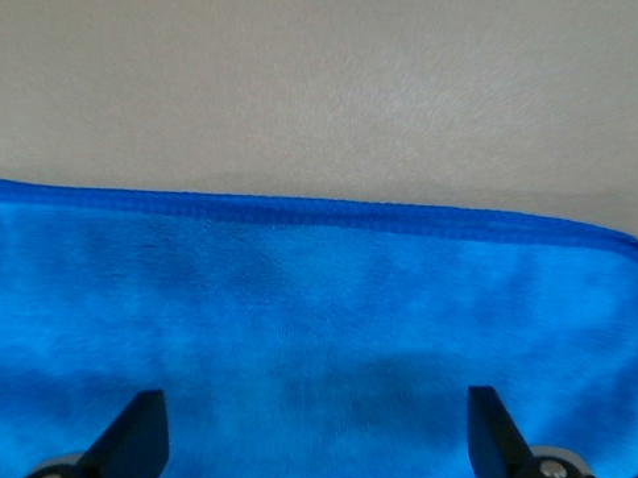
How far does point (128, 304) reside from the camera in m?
0.19

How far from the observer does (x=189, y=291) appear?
19.1cm

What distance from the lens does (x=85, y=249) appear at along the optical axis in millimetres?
191

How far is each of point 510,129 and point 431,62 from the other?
1.48 inches

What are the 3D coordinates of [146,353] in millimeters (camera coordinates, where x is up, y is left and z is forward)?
(-42, 63, 194)

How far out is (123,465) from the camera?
0.13 metres

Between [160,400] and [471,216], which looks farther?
[471,216]

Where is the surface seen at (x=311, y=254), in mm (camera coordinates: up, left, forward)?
(-6, 2, 186)

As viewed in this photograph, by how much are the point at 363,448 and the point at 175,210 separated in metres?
0.11

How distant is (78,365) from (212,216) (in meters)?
0.07

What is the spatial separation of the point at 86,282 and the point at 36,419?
5.5 centimetres

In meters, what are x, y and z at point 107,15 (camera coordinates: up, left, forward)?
(0.080, 0.075, 0.182)

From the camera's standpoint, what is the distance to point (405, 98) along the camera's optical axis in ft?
0.59

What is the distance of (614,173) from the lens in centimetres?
17.9

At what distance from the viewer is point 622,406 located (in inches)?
7.13

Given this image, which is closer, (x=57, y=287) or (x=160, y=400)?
(x=160, y=400)

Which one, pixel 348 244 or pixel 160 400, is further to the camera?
pixel 348 244

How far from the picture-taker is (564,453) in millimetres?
125

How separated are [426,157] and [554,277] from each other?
6.3 centimetres

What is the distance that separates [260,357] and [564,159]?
13.3 cm

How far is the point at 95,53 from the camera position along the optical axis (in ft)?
0.60
